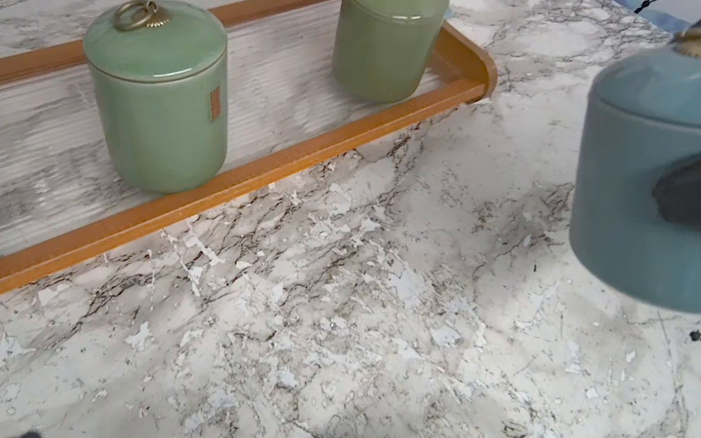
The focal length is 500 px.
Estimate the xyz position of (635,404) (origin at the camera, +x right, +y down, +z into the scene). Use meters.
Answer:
(0.157, 0.096, 0.322)

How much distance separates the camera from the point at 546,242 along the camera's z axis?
377 millimetres

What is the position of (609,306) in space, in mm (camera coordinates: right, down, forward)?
(162, 50, 358)

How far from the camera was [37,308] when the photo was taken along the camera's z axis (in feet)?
0.86

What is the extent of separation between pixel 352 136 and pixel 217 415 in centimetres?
19.4

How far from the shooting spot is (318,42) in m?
0.44

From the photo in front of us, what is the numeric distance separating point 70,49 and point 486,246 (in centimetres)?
34.2

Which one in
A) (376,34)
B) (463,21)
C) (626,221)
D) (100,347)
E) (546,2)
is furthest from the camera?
(546,2)

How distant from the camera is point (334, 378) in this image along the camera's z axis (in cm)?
28.5

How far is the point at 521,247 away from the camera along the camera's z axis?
14.57 inches

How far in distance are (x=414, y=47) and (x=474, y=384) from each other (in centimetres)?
20.9

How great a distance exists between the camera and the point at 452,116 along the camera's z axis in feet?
1.43

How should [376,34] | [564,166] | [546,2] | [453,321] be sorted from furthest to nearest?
[546,2]
[564,166]
[376,34]
[453,321]

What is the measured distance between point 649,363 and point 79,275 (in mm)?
346

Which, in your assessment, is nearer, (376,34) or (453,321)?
(453,321)

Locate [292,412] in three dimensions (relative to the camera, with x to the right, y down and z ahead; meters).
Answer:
(-0.032, 0.094, 0.269)

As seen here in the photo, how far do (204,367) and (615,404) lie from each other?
0.23 metres

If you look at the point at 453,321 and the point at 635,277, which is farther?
the point at 453,321

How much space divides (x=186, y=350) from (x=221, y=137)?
0.394ft

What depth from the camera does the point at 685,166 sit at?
0.582 feet

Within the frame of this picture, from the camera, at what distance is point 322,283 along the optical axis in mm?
316

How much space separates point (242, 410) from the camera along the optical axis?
0.26m

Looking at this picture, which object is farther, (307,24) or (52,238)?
(307,24)
